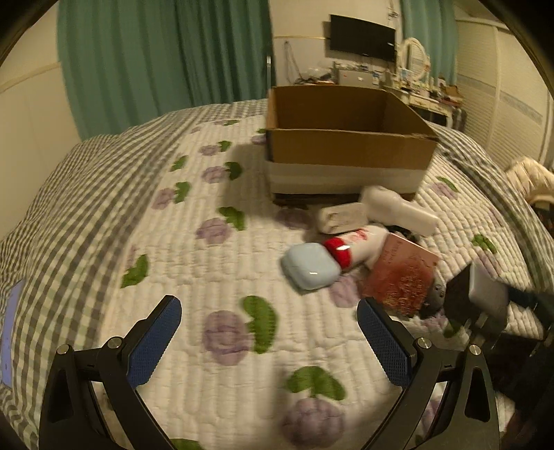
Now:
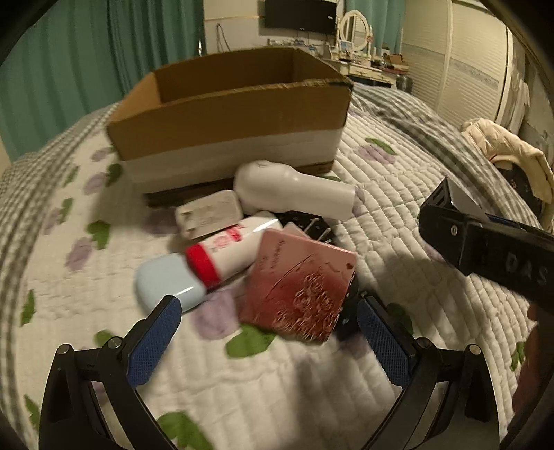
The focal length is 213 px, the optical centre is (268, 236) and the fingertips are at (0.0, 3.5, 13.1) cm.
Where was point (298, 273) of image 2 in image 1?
[405, 265]
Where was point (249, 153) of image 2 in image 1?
[370, 178]
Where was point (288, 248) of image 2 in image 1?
[402, 247]
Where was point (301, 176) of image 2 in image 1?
[405, 202]
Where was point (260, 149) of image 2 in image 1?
[378, 177]
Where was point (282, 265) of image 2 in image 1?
[396, 258]
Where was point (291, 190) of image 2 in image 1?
[399, 210]
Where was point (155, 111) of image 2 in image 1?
[304, 132]
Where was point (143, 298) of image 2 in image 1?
[292, 273]
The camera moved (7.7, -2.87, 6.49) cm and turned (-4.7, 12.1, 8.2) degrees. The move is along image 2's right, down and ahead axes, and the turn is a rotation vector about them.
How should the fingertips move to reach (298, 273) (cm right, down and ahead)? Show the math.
In image 1: (405, 265)
Lens distortion: too large to triangulate
Estimated depth ~ 13.8 cm
Right of the camera = (x - centre x) * depth / focal length = (298 - 268) * 13.8 / 213 = 1.9 cm
Down from the camera = (y - centre y) * depth / focal length = (273 - 236) * 13.8 / 213 = 2.4 cm
Offset = (right, down, depth) - fingertips = (1.9, 2.4, 13.8) - (0.0, 3.5, 13.1) = (1.9, -1.1, 0.7) cm
Between the fingers? maybe
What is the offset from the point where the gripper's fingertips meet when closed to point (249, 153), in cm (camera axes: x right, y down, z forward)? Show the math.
In image 1: (370, 178)
Lens distortion: too large to triangulate
Estimated depth ~ 17.7 cm
Right of the camera ~ -1.7 cm
Down from the camera ~ -7.3 cm
Offset = (right, down, depth) - fingertips = (-1.7, -7.3, 17.7) - (0.0, 3.5, 13.1) = (-1.7, -10.8, 4.6) cm
Between the fingers? no
